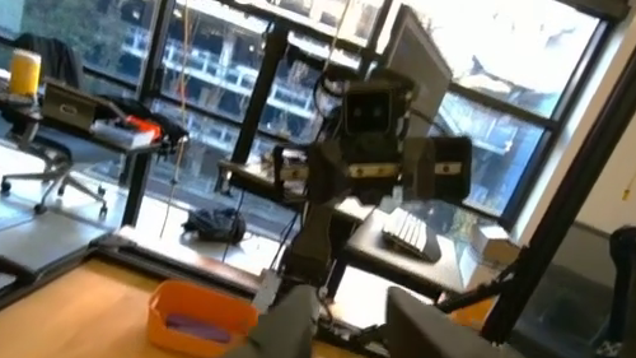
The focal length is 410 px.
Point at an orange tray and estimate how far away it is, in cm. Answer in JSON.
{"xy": [176, 306], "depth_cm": 66.0}
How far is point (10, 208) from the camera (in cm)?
271.0
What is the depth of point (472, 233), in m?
3.592
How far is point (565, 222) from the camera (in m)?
0.666
